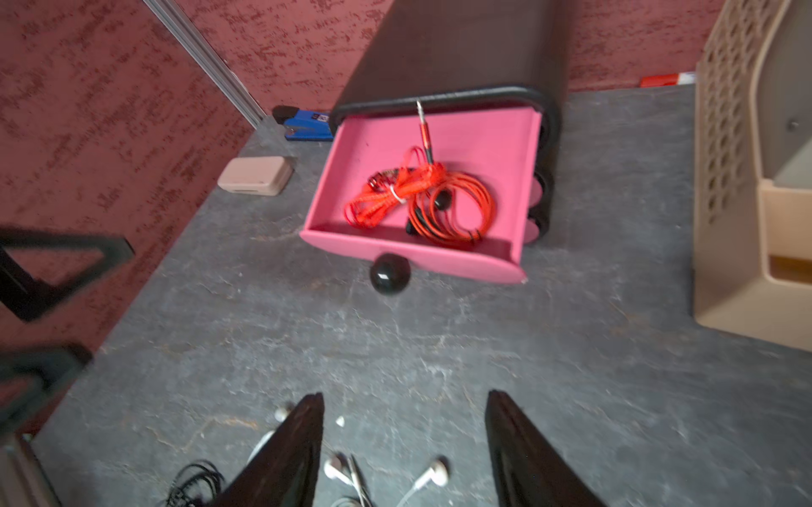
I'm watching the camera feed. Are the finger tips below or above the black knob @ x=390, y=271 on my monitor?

below

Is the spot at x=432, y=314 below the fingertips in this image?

no

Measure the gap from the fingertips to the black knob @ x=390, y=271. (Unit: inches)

4.3

